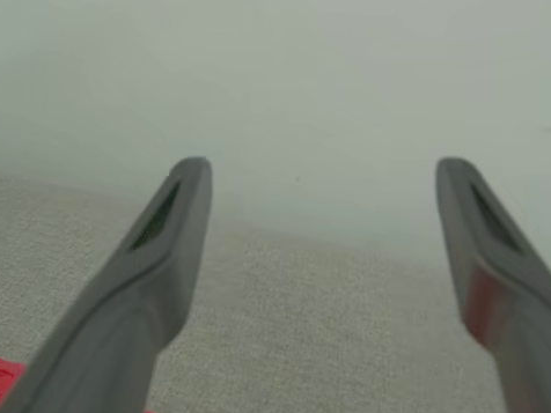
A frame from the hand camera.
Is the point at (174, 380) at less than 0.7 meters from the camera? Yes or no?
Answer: yes
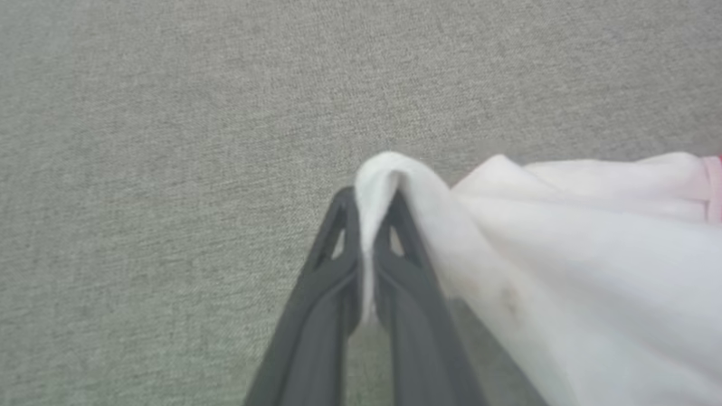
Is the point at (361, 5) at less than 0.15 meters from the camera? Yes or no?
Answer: no
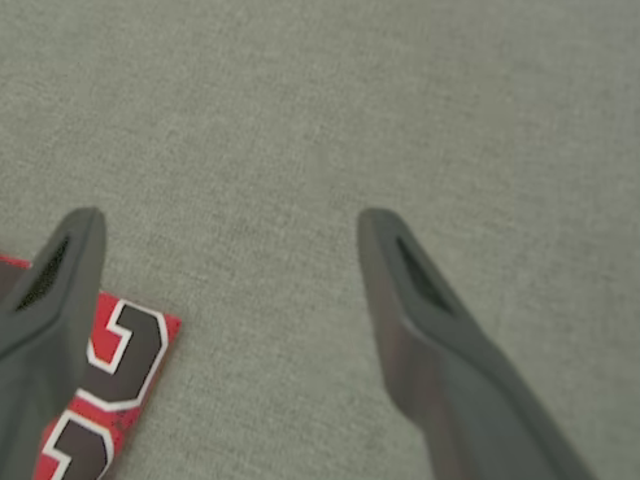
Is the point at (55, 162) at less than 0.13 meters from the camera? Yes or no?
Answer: no
